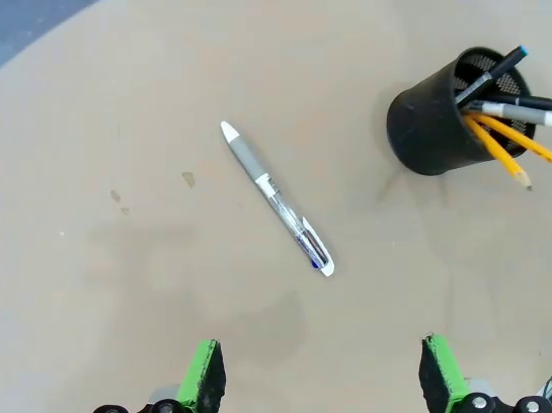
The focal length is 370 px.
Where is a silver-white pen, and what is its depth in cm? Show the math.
Location: (278, 199)
Edge pixels: (224, 121), (331, 273)
Span in pixels = √((331 − 224)² + (273 − 121)²) = 186 px
Physical span ≈ 14.4 cm
Depth = focal length × physical span ÷ span in pixels = 370 × 14.4 ÷ 186 = 28.6 cm
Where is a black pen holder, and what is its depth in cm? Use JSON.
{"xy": [432, 114], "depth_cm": 23.6}
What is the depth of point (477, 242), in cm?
32.8
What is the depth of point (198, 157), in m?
0.265
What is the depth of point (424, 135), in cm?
25.6
